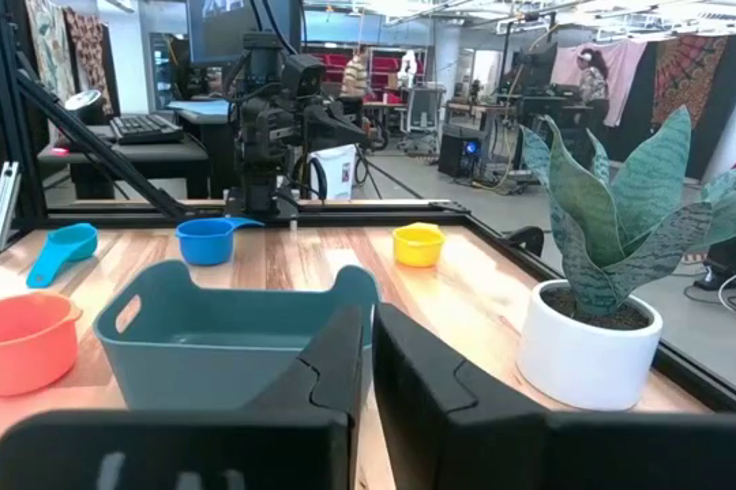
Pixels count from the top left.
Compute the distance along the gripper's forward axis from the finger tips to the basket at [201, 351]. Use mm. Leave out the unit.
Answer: 144
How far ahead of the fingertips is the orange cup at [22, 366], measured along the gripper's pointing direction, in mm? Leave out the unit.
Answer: 185
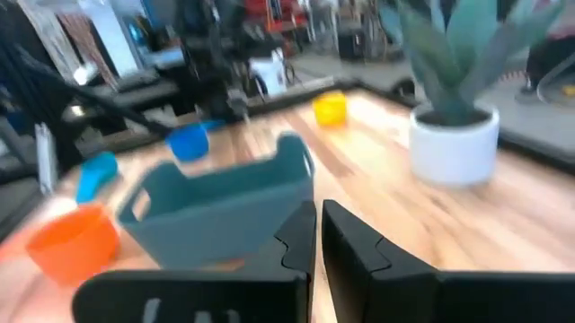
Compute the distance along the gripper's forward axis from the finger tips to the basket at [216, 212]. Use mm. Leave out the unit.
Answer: 140
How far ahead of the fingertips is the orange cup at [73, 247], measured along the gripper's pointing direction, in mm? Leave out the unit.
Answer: 162
